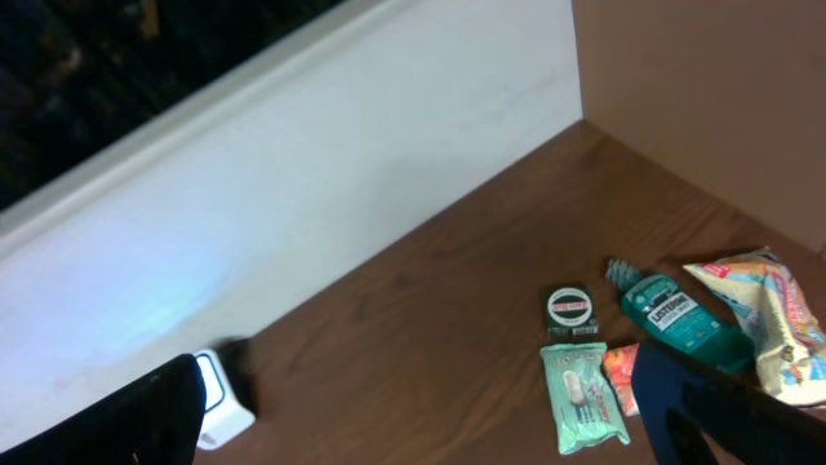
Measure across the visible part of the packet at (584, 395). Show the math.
Actual size ≈ 6.9 cm
Endpoints: (551, 402), (610, 390)
Size in pixels = √((610 − 551)² + (402 − 390)²) = 60 px
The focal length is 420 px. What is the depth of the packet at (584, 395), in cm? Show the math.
Distance from the camera = focal length × actual size / size in pixels = 420 × 6.9 / 60 = 48.3 cm
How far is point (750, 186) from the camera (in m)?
0.558
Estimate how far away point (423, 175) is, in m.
0.708
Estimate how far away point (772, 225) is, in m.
0.565
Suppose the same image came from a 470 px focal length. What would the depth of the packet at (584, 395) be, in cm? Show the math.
Distance from the camera = focal length × actual size / size in pixels = 470 × 6.9 / 60 = 54.0 cm
